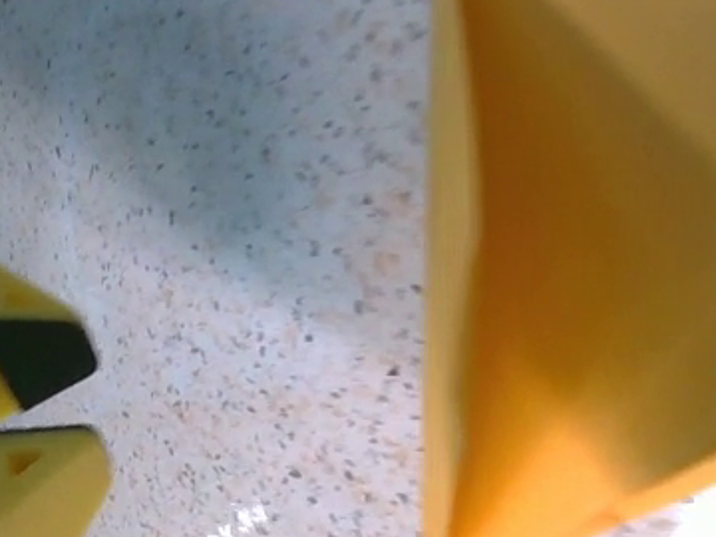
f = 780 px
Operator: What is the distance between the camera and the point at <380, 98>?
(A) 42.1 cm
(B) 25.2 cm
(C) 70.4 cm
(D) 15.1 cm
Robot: D
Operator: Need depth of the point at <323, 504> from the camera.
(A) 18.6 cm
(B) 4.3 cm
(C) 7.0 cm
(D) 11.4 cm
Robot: A
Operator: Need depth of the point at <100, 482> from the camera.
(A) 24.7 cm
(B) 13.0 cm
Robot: B
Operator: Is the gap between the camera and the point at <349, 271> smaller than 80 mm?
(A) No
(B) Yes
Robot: A
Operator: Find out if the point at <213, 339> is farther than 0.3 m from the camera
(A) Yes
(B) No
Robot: B
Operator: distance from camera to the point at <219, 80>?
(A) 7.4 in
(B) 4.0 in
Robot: A
